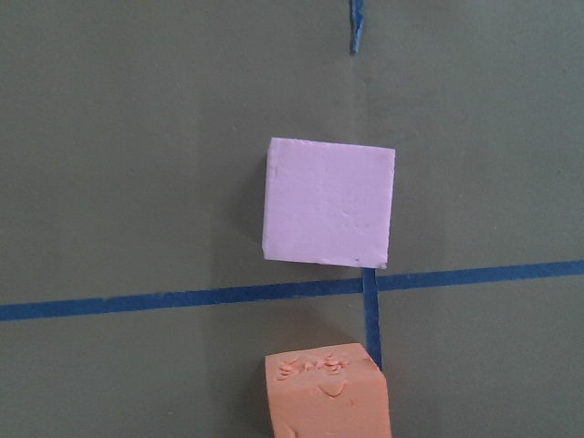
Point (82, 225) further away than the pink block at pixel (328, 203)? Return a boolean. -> true
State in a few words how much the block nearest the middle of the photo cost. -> Can't tell from the photo.
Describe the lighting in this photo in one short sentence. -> The lighting is rather dim, with soft shadows beside the blocks.
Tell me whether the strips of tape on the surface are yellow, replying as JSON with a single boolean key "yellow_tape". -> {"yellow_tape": false}
